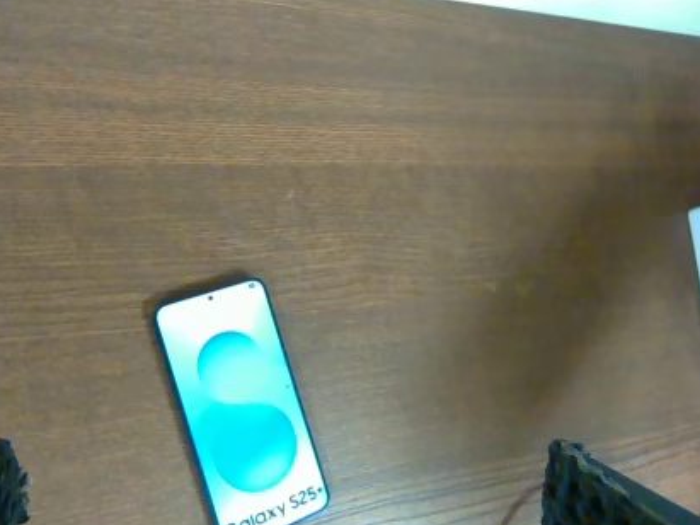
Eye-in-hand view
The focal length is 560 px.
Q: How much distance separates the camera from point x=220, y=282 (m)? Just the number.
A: 0.358
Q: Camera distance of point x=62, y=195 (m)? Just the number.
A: 0.322
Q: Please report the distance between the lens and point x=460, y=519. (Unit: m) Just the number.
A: 0.413
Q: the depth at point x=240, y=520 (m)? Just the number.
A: 0.331
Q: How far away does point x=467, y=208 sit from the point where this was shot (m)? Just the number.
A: 0.465
